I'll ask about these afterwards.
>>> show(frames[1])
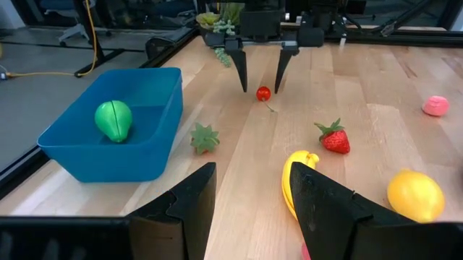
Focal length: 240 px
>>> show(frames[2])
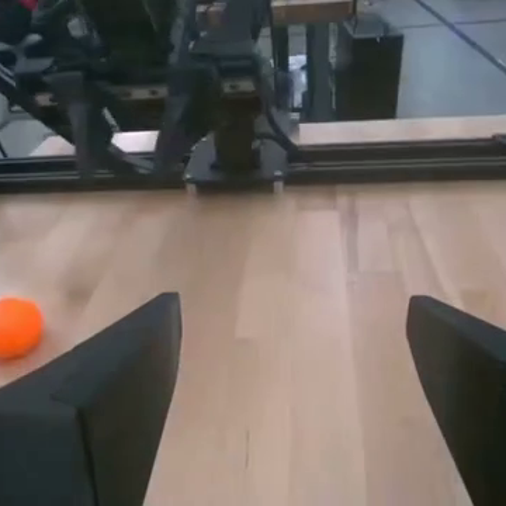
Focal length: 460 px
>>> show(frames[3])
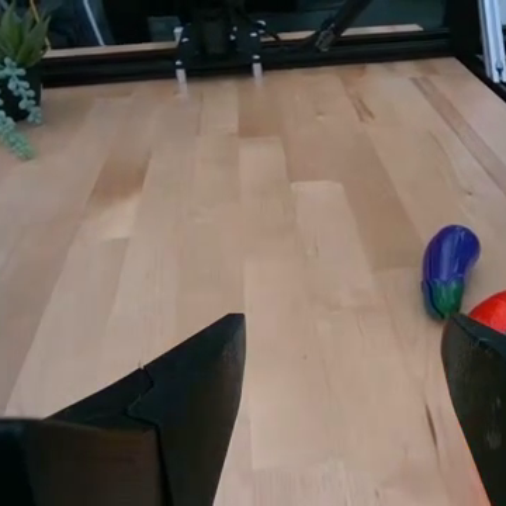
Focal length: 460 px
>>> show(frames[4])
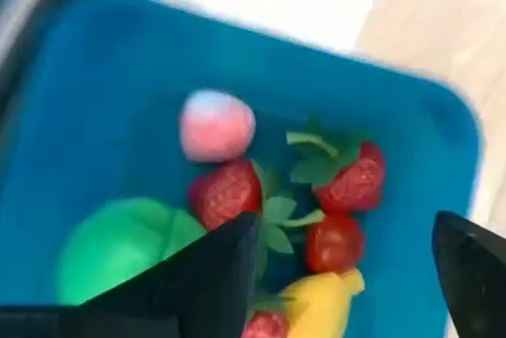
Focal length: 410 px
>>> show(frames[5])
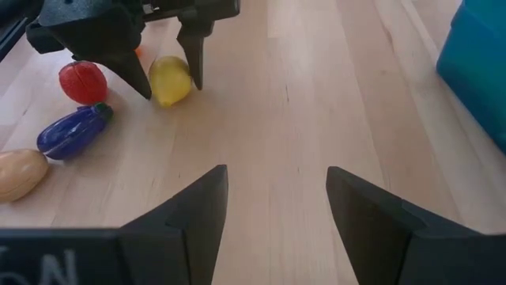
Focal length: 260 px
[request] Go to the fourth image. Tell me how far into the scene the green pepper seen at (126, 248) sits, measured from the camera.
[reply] 124 millimeters
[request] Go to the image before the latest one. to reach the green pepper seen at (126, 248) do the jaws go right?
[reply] No
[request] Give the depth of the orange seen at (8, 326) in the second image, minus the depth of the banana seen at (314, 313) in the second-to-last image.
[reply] 224 millimeters
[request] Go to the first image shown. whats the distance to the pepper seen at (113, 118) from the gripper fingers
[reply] 273 millimeters
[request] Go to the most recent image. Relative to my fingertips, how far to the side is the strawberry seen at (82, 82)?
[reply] 192 millimeters to the left
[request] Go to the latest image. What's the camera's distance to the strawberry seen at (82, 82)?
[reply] 270 millimeters
